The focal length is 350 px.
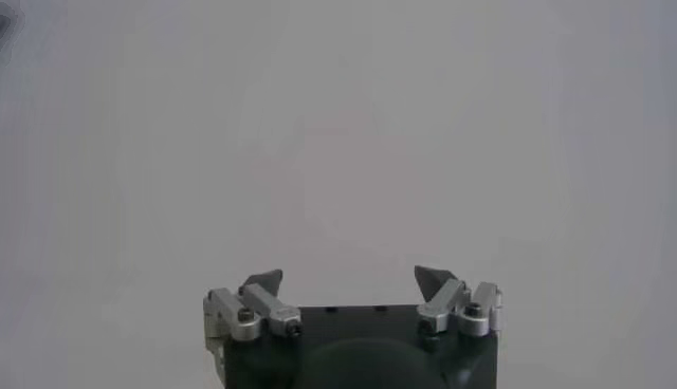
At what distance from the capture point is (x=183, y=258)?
474 millimetres

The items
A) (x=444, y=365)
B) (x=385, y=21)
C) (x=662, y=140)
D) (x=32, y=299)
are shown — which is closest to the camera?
(x=444, y=365)

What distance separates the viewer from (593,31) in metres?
0.400

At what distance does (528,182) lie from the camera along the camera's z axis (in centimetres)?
37.9

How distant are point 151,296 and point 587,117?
585 millimetres

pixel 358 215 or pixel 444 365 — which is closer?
pixel 444 365

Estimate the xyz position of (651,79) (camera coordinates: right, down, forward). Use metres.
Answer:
(0.345, -0.135, 0.384)

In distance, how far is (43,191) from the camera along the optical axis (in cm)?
58.7

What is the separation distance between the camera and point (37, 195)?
0.589 m

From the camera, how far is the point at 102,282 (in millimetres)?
505

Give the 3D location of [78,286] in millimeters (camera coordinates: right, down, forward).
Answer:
(-392, 129, 516)

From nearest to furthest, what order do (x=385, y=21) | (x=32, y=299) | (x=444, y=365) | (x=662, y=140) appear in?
(x=444, y=365)
(x=662, y=140)
(x=385, y=21)
(x=32, y=299)

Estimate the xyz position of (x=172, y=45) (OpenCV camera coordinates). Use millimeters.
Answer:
(-284, -262, 585)

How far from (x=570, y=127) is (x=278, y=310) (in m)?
0.390

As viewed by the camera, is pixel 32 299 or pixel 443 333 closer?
pixel 443 333

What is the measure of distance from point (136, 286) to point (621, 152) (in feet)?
2.052

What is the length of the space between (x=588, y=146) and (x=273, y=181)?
0.373 meters

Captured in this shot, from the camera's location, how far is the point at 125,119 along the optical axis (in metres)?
0.575

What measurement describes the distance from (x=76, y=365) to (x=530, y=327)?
1.932 feet

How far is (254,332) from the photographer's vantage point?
14.0 centimetres

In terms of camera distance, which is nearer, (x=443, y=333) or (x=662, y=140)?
(x=443, y=333)

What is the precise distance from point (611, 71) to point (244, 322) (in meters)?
0.467

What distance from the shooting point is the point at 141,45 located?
0.607m
